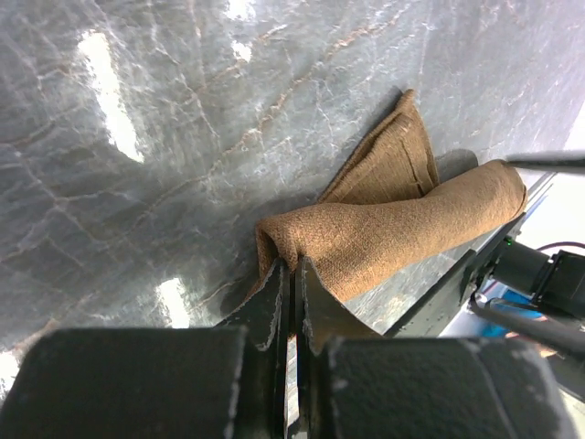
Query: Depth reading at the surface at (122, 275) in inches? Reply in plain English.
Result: The picture puts the surface at (122, 275) at a depth of 4.4 inches.
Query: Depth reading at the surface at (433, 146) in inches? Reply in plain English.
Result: The picture puts the surface at (433, 146) at a depth of 9.2 inches.
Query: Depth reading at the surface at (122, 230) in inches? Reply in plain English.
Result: The picture puts the surface at (122, 230) at a depth of 4.1 inches.
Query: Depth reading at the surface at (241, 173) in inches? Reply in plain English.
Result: The picture puts the surface at (241, 173) at a depth of 5.1 inches.
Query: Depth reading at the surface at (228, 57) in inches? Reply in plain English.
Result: The picture puts the surface at (228, 57) at a depth of 4.2 inches.
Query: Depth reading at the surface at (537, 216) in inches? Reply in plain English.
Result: The picture puts the surface at (537, 216) at a depth of 28.6 inches.
